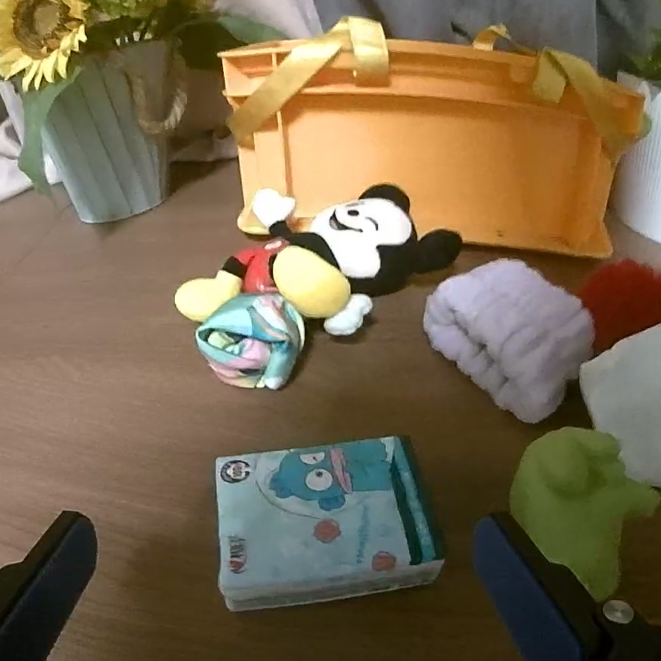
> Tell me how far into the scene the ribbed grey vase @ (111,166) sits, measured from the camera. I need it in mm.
approx. 348 mm
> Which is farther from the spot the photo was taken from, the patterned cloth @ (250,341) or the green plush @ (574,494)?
the patterned cloth
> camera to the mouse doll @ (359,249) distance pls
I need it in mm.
approx. 240 mm
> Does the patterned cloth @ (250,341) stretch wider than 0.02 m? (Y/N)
Y
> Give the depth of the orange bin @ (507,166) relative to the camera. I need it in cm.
approx. 26.0 cm
